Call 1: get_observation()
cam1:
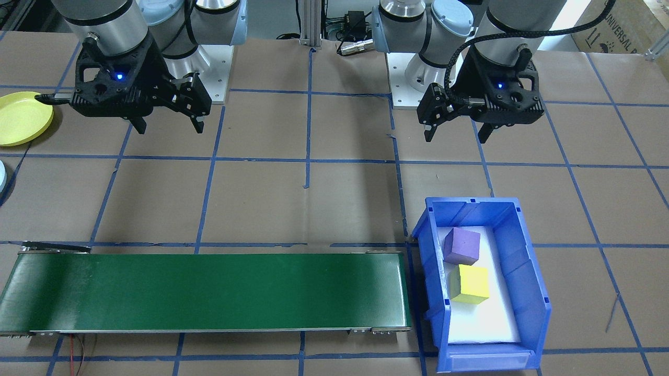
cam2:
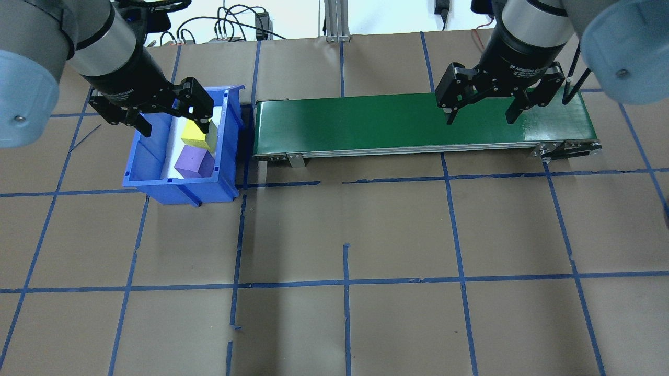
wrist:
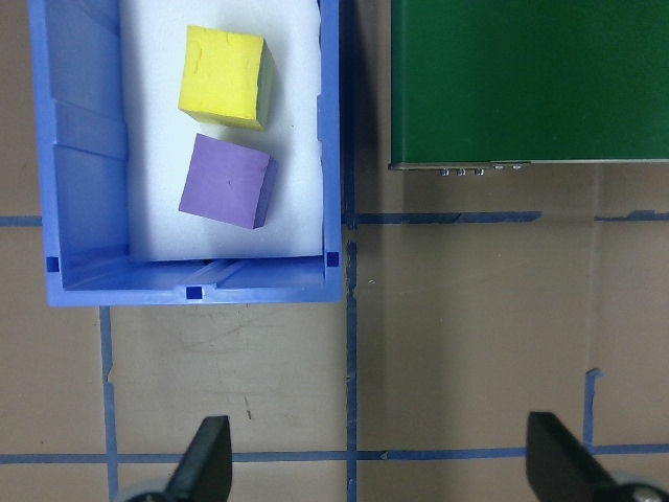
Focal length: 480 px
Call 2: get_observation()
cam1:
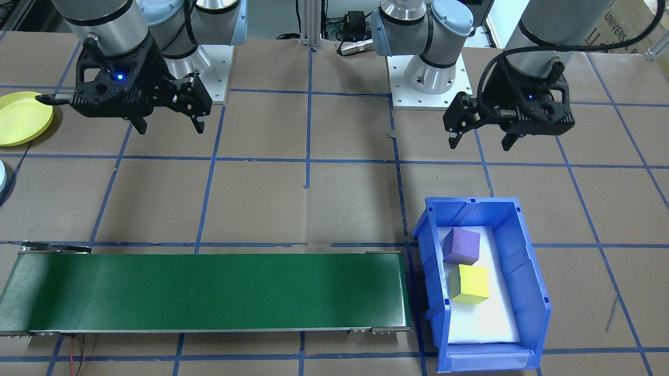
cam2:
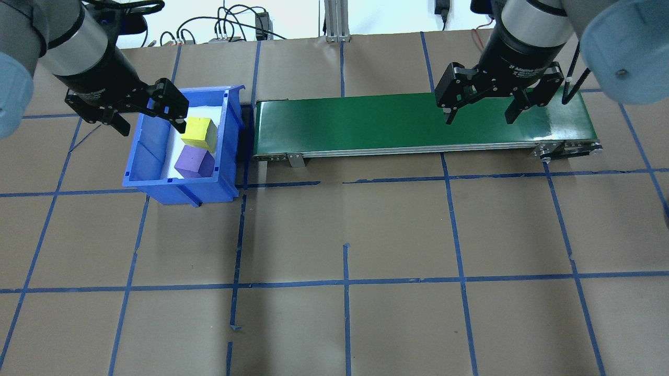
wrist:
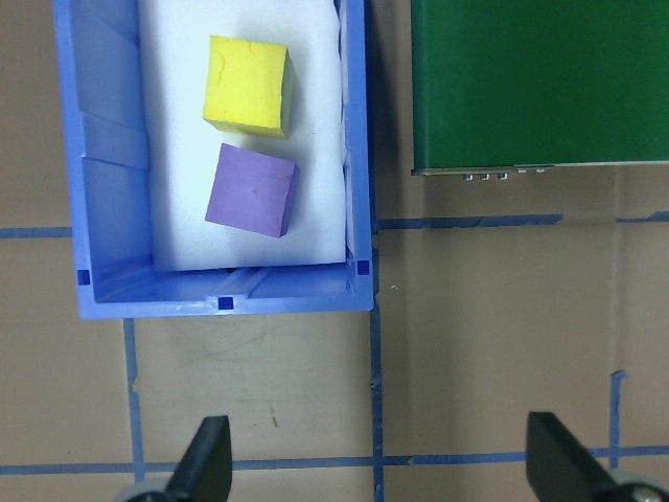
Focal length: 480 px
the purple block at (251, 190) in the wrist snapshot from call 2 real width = 5.9 centimetres
